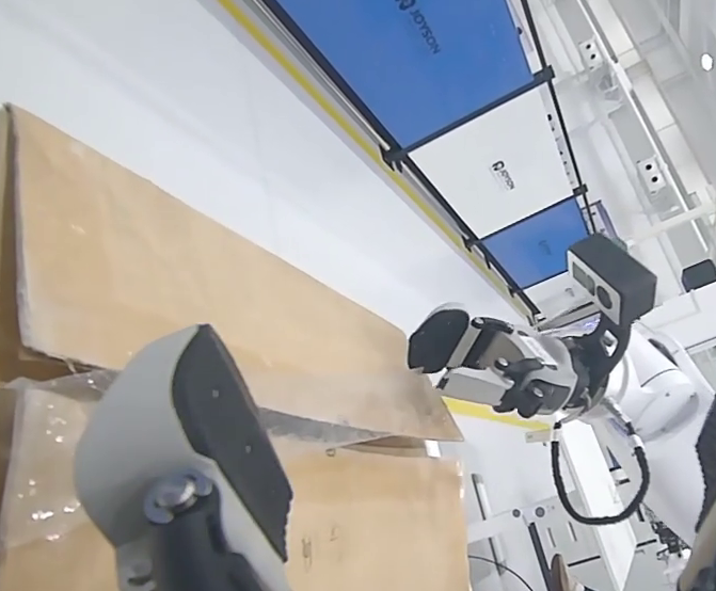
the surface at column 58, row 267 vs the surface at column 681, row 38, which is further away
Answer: The surface at column 681, row 38.
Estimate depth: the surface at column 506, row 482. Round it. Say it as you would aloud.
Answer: Three hundred four centimetres.
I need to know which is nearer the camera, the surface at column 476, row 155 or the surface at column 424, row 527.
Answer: The surface at column 424, row 527.
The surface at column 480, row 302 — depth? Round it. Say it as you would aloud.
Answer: Four hundred thirty-nine centimetres.
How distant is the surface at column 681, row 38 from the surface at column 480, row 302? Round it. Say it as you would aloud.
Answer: Six hundred forty-two centimetres.
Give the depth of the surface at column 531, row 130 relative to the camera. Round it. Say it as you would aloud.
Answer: Three hundred thirty-eight centimetres.
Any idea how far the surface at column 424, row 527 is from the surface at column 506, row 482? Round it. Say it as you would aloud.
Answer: Three hundred three centimetres.
